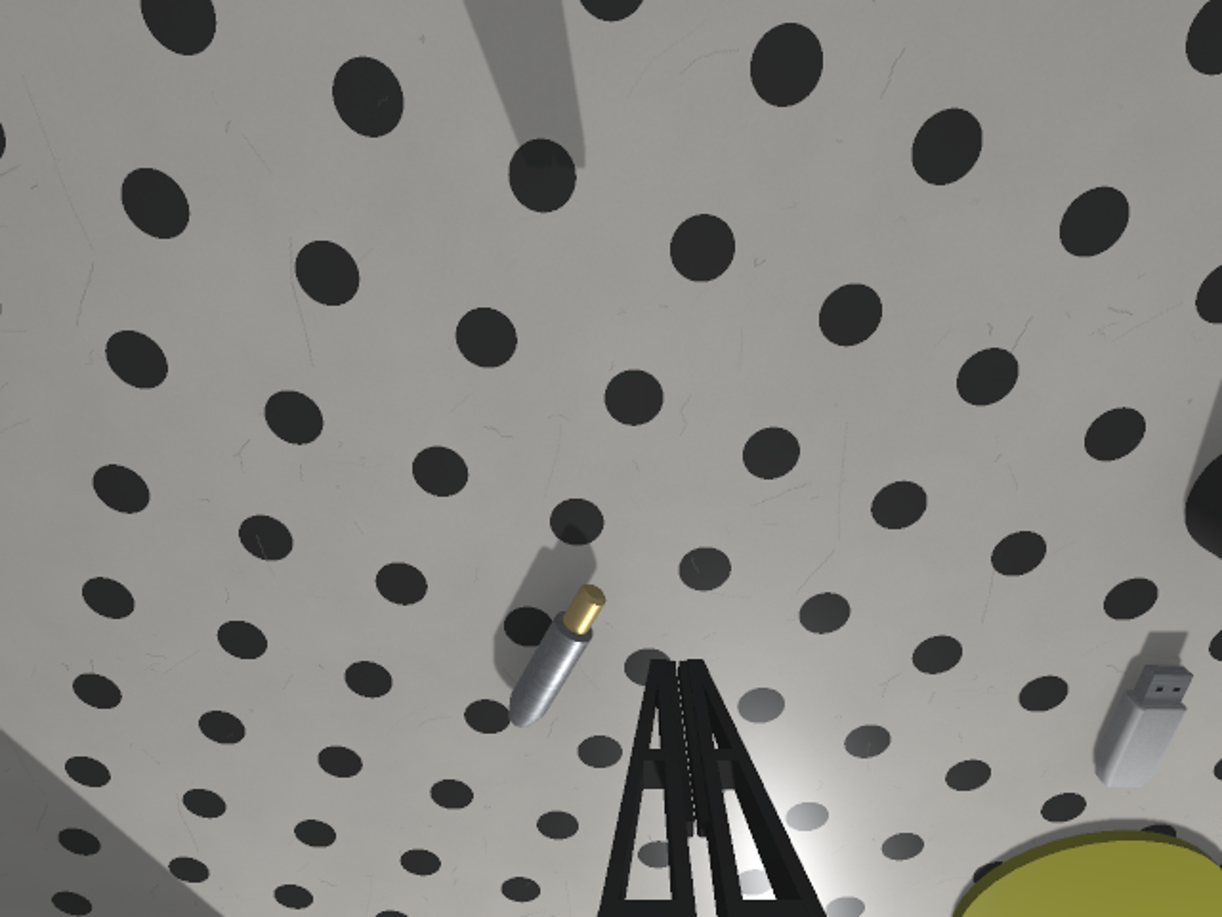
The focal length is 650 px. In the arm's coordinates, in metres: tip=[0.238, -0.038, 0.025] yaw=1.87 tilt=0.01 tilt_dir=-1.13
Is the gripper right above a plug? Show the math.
Plug: at (554, 658)
Where the gripper would land: (662, 547)
Error right in the image ≈ -0.032 m
Error up in the image ≈ -0.031 m
Image right, in the arm's axes = (cos(yaw), sin(yaw)) = (cos(1.87), sin(1.87)) = (-0.295, 0.956)
Image up, in the arm's axes = (-sin(yaw), cos(yaw)) = (-0.956, -0.295)
Move = error right × image right + error up × image up = -0.032 × (-0.295, 0.956) + (-0.031) × (-0.956, -0.295) = (0.039, -0.021) m
Goal = tip + move = (0.238, -0.038) + (0.039, -0.021) = (0.277, -0.059) m
Length of the move = √(0.039² + (-0.021)²) = 0.044 m
Lined up (within 0.02 m)? 0.044 ≥ 0.02, so no
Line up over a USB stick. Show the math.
USB stick: at (1142, 726)
Where the gripper would land: (662, 547)
Error right in the image ≈ 0.152 m
Error up in the image ≈ -0.060 m
Image right, in the arm's axes = (cos(yaw), sin(yaw)) = (cos(1.87), sin(1.87)) = (-0.295, 0.956)
Image up, in the arm's axes = (-sin(yaw), cos(yaw)) = (-0.956, -0.295)
Move = error right × image right + error up × image up = 0.152 × (-0.295, 0.956) + (-0.060) × (-0.956, -0.295) = (0.013, 0.163) m
Goal = tip + move = (0.238, -0.038) + (0.013, 0.163) = (0.251, 0.125) m
Length of the move = √(0.013² + 0.163²) = 0.164 m
Lined up to begin with (within 0.02 m)? 0.164 ≥ 0.02, so no
